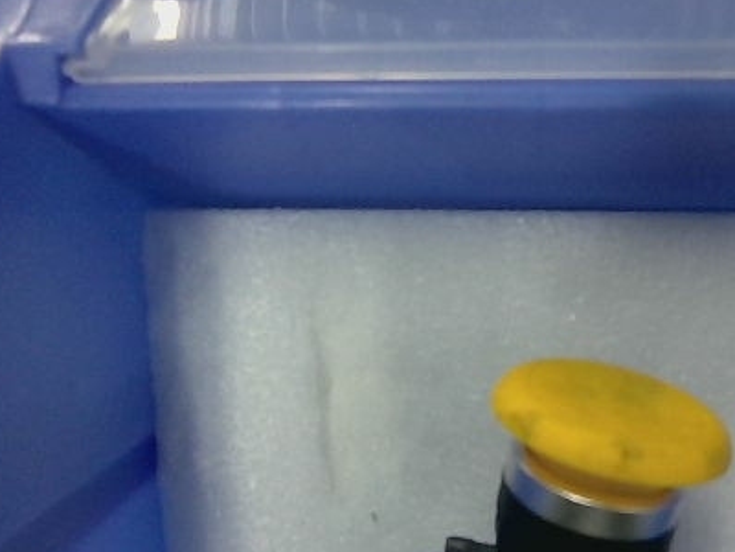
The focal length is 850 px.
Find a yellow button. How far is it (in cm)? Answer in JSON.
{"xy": [609, 433], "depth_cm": 13.3}
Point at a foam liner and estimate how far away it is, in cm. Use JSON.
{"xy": [335, 348], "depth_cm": 18.7}
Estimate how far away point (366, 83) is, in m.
0.141
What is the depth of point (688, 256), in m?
0.180
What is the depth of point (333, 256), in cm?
18.3
